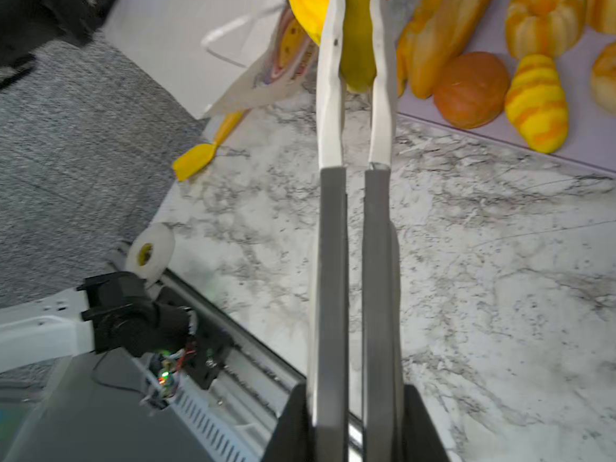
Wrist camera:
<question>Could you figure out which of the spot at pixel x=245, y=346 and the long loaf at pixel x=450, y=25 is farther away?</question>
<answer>the spot at pixel x=245, y=346</answer>
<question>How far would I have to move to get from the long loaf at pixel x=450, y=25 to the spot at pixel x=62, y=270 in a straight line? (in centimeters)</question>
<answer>79.4 centimeters</answer>
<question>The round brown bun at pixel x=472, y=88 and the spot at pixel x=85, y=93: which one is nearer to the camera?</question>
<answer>the round brown bun at pixel x=472, y=88</answer>
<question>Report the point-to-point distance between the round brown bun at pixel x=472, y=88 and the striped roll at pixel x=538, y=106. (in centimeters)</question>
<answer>7.7 centimeters</answer>
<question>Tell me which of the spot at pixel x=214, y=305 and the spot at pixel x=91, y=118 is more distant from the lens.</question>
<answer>the spot at pixel x=91, y=118</answer>
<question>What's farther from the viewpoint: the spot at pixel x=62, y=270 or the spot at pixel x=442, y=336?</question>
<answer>the spot at pixel x=62, y=270</answer>
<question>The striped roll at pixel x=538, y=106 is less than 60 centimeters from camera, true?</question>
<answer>yes</answer>
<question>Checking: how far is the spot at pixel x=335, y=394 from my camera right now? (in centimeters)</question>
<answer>7.3 centimeters</answer>
